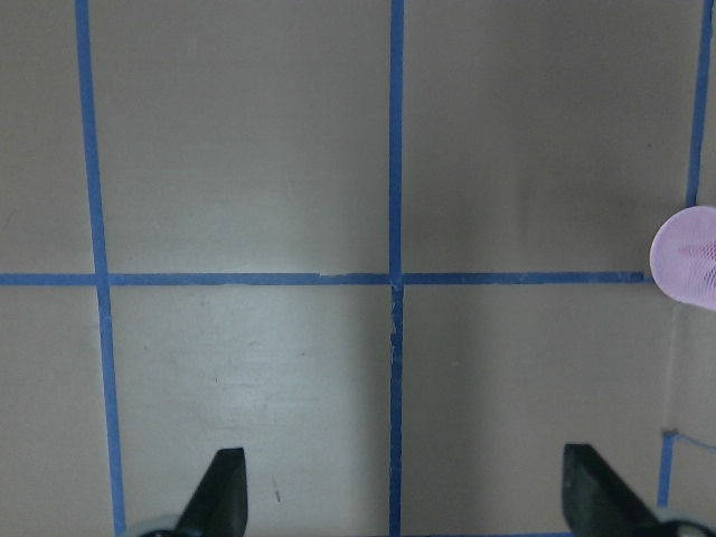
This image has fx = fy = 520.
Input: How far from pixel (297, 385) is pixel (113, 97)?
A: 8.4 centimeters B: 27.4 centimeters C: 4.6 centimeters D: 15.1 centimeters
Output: B
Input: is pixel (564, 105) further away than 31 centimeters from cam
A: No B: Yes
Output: B
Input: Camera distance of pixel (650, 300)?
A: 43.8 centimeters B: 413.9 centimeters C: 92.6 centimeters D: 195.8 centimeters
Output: A
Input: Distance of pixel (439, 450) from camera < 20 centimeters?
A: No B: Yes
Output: A
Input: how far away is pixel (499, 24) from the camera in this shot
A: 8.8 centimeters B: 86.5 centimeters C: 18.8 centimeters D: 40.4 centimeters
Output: D
